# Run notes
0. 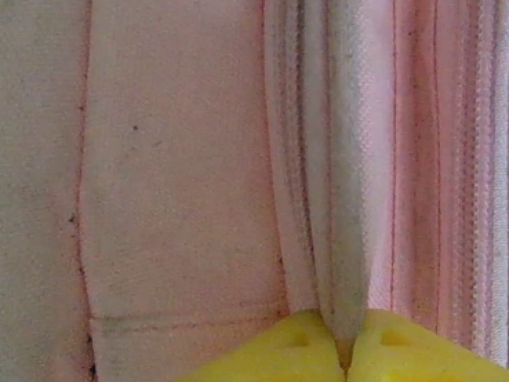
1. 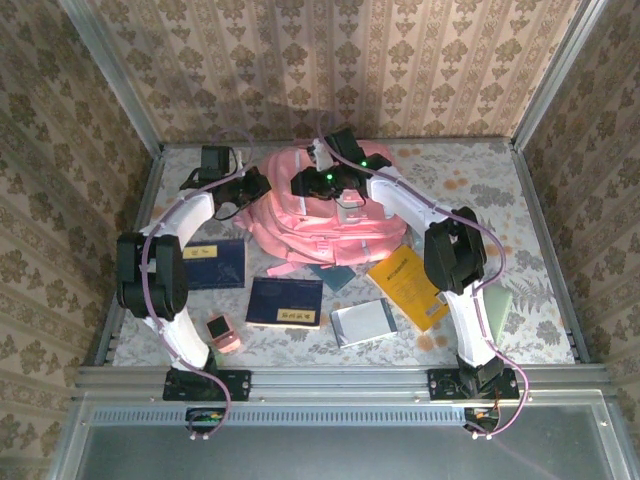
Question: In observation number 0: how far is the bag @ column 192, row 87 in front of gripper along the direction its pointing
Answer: Around 0.7 inches.

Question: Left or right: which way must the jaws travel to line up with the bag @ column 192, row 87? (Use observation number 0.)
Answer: Left.

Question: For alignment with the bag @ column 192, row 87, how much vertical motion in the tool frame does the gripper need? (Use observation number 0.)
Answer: 1.6 inches up.

